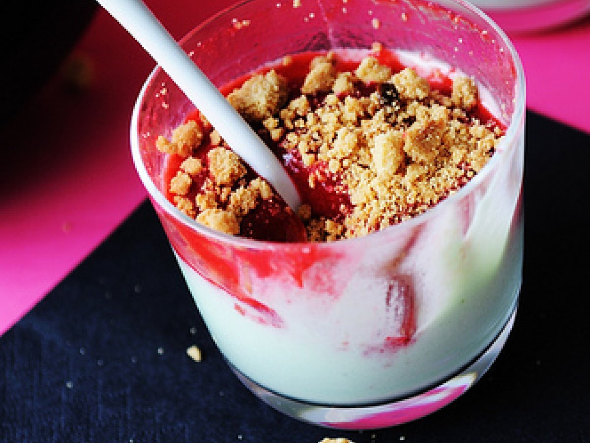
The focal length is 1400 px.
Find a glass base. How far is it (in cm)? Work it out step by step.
Location: (384, 409)
Edges: (268, 404), (492, 362)
Size in the image = √((492 - 268)² + (404 - 362)²) = 228 px
Real size ≈ 4.8 cm
Depth = focal length · real size / size in the image = 1400 · 4.8 / 228 = 29.5 cm
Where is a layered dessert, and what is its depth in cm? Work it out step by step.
Location: (353, 227)
Edges: (253, 380), (451, 67)
Size in the image = √((451 - 253)² + (380 - 67)²) = 370 px
Real size ≈ 7.3 cm
Depth = focal length · real size / size in the image = 1400 · 7.3 / 370 = 27.6 cm
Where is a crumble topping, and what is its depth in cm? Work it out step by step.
Location: (341, 147)
Edges: (171, 178), (499, 129)
Size in the image = √((499 - 171)² + (178 - 129)²) = 332 px
Real size ≈ 6.7 cm
Depth = focal length · real size / size in the image = 1400 · 6.7 / 332 = 28.3 cm
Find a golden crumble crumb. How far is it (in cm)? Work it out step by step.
Location: (259, 96)
Edges: (235, 109), (286, 82)
Size in the image = √((286 - 235)² + (109 - 82)²) = 58 px
Real size ≈ 1.2 cm
Depth = focal length · real size / size in the image = 1400 · 1.2 / 58 = 29.0 cm
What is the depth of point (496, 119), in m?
0.29
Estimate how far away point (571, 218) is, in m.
0.33
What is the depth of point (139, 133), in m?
0.29
